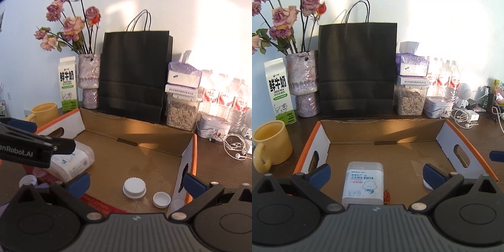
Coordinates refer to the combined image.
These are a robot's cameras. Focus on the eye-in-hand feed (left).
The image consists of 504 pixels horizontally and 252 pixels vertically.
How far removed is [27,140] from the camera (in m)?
0.103

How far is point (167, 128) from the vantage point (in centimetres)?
32.1

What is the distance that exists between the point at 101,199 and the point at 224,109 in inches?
19.73

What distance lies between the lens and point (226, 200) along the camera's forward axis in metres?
0.066

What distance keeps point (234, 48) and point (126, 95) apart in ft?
1.539

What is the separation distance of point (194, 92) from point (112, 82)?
29.9 cm

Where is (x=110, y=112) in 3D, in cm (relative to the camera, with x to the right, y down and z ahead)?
(-6.4, -5.4, 57.9)

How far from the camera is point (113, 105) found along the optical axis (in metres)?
0.561

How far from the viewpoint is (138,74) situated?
476 millimetres

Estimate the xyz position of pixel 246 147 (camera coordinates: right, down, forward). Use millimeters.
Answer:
(403, 60, 357)

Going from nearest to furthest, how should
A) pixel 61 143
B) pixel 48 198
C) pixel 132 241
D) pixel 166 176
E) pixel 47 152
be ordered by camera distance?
pixel 132 241, pixel 48 198, pixel 47 152, pixel 61 143, pixel 166 176

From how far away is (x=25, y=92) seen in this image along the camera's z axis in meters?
1.013

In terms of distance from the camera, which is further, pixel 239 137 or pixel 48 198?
pixel 239 137

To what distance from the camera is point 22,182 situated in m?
0.216

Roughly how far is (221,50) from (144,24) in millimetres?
321

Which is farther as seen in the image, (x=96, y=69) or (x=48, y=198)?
(x=96, y=69)

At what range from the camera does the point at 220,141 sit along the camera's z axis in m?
0.406
